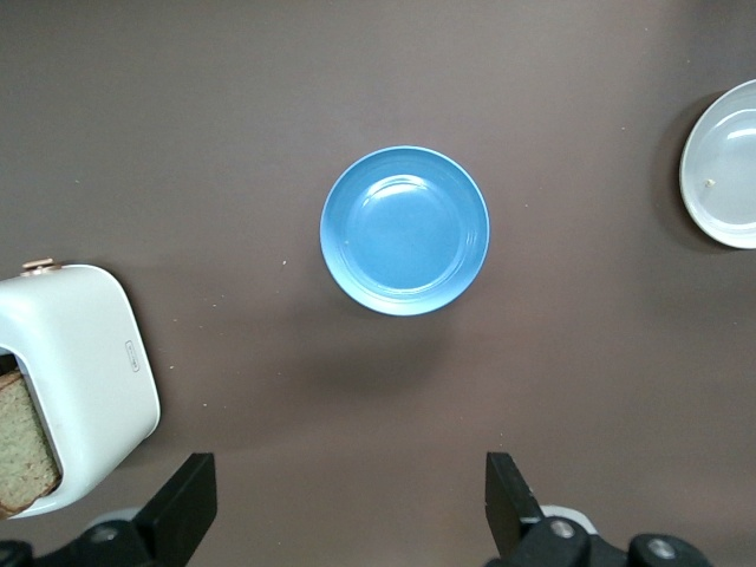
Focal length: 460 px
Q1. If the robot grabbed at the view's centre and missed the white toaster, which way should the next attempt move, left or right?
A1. left

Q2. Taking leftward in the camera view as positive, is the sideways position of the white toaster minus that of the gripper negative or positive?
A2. positive

